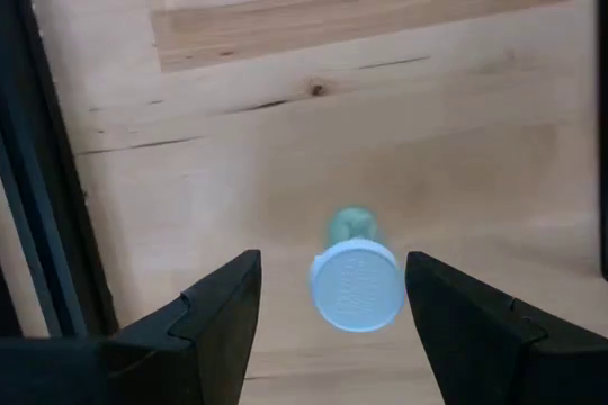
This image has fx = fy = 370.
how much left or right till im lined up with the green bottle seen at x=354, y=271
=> 0.3 cm to the right
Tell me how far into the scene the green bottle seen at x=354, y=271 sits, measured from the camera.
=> 10.0 cm
